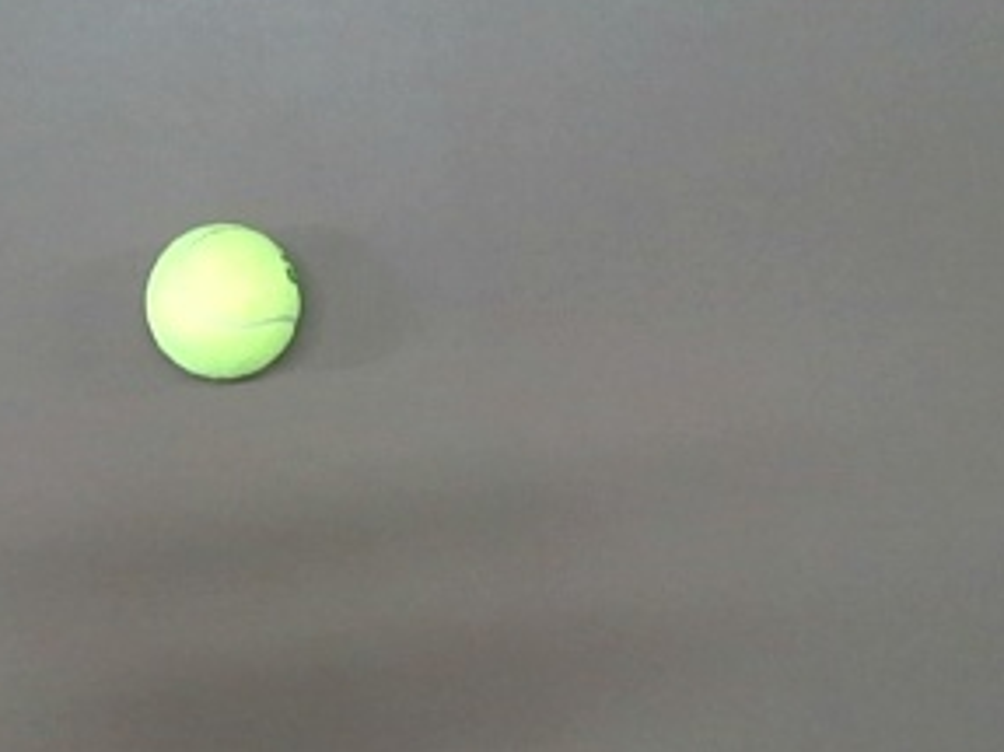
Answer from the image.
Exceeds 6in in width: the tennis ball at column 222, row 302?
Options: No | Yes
No

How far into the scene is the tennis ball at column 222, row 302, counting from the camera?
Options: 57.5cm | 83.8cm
57.5cm

